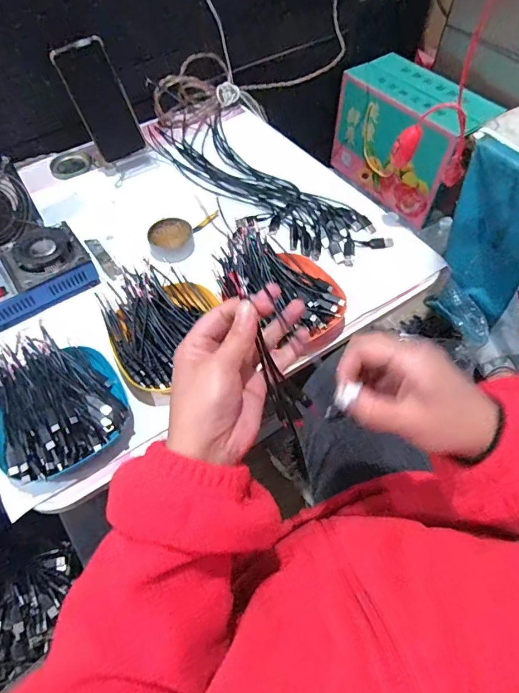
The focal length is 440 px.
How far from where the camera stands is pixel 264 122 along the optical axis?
0.812 m

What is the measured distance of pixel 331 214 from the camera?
63.9 cm

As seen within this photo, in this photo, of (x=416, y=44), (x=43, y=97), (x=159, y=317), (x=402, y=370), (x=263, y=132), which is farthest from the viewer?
(x=416, y=44)

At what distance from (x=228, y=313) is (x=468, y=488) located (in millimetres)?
223

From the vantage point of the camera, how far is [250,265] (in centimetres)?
54.9

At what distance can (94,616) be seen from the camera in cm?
27.3

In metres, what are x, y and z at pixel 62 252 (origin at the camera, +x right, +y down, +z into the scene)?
(-0.254, -0.121, 0.560)

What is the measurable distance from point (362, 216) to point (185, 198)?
0.276 meters

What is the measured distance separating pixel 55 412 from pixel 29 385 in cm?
5.0

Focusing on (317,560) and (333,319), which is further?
(333,319)

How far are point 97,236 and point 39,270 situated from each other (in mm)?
112

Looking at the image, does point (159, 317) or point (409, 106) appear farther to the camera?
point (409, 106)

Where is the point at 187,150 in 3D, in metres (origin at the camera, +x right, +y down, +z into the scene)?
(-0.125, -0.339, 0.752)

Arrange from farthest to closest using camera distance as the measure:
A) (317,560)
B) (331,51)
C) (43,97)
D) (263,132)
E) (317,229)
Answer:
(331,51)
(263,132)
(43,97)
(317,229)
(317,560)

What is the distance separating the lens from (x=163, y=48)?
2.442 ft

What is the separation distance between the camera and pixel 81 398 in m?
0.461

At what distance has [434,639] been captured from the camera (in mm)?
239

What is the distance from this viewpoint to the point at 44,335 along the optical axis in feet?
1.624

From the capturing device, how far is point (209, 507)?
0.275 metres

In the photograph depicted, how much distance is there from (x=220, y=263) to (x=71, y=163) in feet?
1.245

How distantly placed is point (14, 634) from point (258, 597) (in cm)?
49.0

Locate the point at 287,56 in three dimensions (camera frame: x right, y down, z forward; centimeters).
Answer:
(5.8, -59.5, 89.1)

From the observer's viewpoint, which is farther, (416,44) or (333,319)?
(416,44)
